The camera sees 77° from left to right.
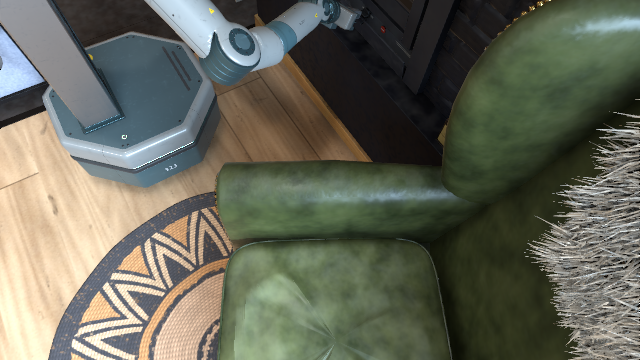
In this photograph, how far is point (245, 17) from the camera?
2011 mm

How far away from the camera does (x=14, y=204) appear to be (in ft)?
4.902

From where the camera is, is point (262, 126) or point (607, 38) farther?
point (262, 126)

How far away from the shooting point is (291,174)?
88.3 cm

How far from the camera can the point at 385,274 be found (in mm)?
948

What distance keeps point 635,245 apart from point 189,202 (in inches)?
52.93

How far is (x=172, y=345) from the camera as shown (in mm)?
1291

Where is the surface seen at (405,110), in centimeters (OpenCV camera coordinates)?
(26.0, -21.1, 122.3)

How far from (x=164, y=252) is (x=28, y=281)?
452 mm

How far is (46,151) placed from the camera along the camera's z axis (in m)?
1.604

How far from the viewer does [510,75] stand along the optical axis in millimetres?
580

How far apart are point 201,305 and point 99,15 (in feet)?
5.028

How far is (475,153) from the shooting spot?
2.388ft

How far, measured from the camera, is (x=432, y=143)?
1171 millimetres

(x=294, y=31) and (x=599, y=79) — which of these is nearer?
(x=599, y=79)

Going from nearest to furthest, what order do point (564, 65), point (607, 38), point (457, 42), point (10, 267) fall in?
1. point (607, 38)
2. point (564, 65)
3. point (457, 42)
4. point (10, 267)

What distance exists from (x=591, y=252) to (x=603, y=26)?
0.315 metres

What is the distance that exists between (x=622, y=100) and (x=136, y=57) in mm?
1505

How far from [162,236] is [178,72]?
23.87 inches

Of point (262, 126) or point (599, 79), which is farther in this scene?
point (262, 126)

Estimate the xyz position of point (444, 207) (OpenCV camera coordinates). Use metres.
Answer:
(0.277, 0.061, 0.895)

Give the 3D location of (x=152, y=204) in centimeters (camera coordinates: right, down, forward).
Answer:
(-63.4, 9.3, 152.1)

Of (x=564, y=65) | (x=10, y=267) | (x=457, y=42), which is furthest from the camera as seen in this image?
(x=10, y=267)
